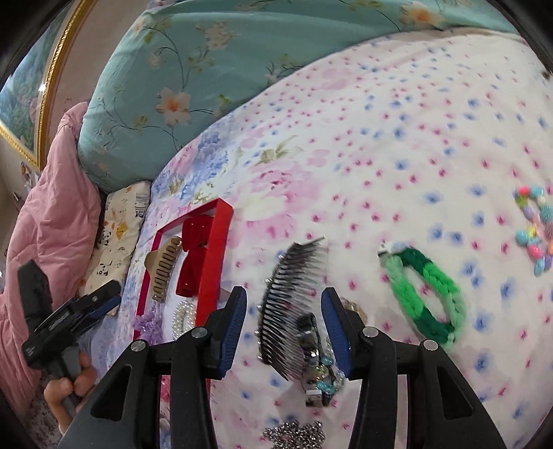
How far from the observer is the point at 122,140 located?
16.92 inches

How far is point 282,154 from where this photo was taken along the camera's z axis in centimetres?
30.0

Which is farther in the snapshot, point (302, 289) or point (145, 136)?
point (145, 136)

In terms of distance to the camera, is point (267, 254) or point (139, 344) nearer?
point (139, 344)

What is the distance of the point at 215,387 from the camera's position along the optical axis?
188 mm

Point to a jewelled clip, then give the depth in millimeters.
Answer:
(316,370), 144 millimeters

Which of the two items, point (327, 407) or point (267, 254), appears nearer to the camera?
point (327, 407)

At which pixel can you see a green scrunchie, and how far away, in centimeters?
(427, 294), 11.3 centimeters

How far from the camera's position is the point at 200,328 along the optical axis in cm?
7.8

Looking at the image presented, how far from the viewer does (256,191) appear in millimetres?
290

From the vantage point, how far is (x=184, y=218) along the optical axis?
335 millimetres

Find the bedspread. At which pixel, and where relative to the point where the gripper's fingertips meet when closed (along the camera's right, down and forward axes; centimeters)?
(380, 155), offset (10.2, -12.1, 6.4)

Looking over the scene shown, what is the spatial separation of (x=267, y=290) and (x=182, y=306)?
159 mm

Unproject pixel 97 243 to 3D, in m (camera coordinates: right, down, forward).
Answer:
(-0.661, 0.024, 0.555)

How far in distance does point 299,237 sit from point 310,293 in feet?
0.197

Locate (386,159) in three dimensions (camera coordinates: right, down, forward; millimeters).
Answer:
(107, -78, 186)

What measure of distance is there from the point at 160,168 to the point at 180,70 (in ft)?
1.044

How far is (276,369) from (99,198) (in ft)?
2.743

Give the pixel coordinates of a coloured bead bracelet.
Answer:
(533, 229)

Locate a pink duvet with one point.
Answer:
(45,241)

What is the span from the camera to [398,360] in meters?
0.063

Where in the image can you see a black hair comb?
(288,296)

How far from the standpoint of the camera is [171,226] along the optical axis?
1.202ft
